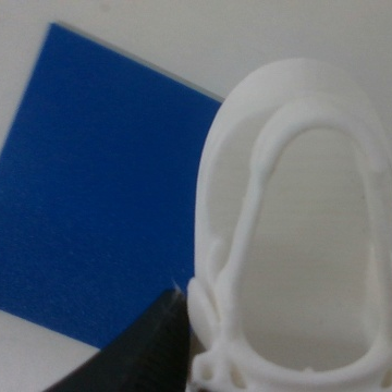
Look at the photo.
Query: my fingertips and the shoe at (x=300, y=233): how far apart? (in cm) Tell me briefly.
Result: Distance from the fingertips to the shoe at (x=300, y=233): 2.4 cm.
